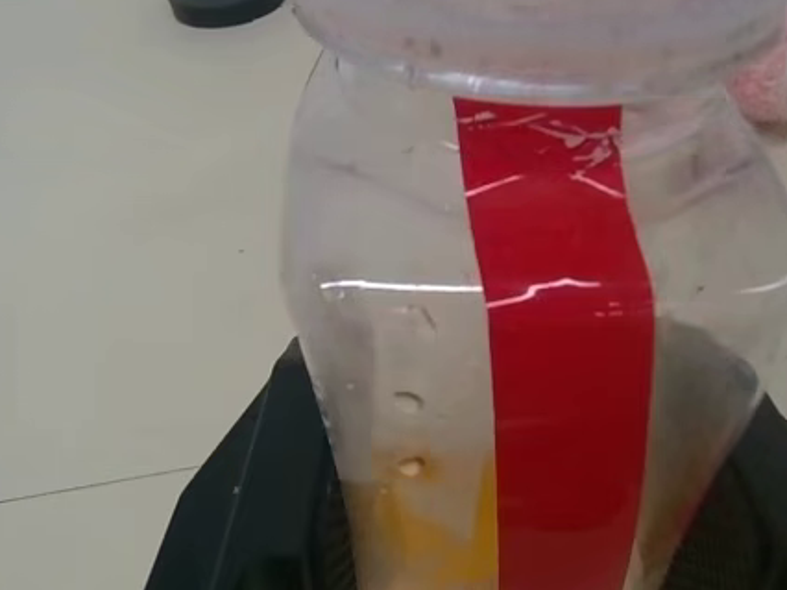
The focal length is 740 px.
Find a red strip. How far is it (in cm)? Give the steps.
Position in the image: (568, 289)
Endpoints: (495, 408), (649, 400)
Size in the image = sqrt((649 - 495)**2 + (408 - 400)**2) = 154 px
Real size ~ 1.2 cm
Depth = focal length * real size / size in the image = 740 * 1.2 / 154 = 5.8 cm
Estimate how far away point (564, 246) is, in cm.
6.1
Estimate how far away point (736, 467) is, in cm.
6.4
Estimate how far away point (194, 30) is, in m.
0.375
